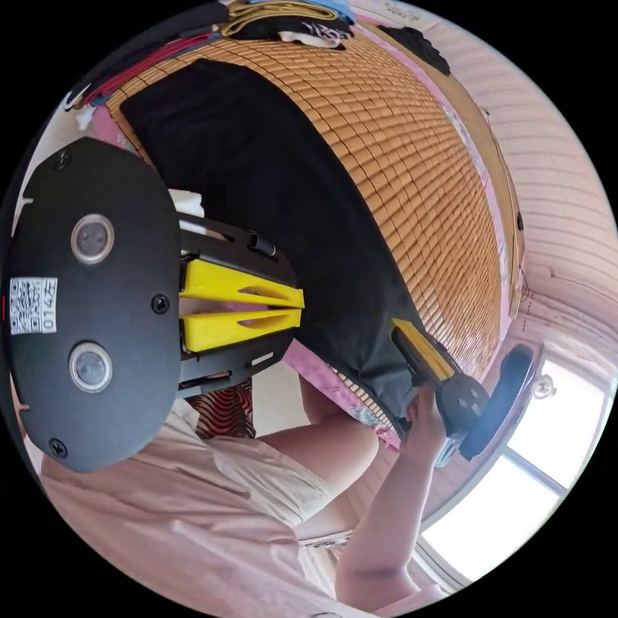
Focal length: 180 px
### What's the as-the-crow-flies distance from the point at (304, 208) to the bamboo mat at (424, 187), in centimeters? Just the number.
30.1

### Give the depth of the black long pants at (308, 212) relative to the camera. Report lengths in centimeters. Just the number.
22.4

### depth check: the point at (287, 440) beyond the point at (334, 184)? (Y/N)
Y

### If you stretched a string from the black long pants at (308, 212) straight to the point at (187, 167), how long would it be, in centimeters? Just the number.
17.8

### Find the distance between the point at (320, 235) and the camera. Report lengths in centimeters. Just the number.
23.7

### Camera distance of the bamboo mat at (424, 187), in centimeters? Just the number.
28.5

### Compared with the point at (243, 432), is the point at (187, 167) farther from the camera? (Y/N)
N

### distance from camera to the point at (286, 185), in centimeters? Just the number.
20.6

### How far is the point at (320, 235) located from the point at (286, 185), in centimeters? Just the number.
8.5

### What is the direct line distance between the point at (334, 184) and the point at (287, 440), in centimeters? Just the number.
47.9

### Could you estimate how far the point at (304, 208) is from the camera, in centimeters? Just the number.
22.0

